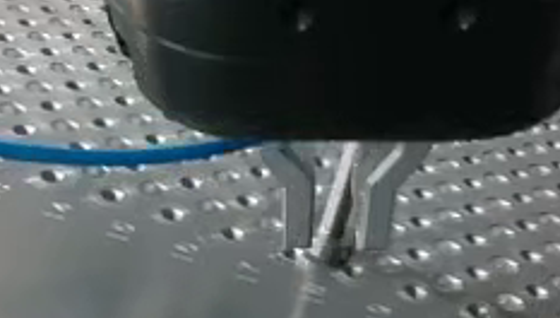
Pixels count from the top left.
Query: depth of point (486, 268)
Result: 24.8 centimeters.
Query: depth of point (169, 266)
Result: 21.4 centimeters.
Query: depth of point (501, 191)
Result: 29.5 centimeters.
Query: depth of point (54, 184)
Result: 23.4 centimeters.
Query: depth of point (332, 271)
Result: 22.9 centimeters.
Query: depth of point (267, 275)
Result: 22.0 centimeters.
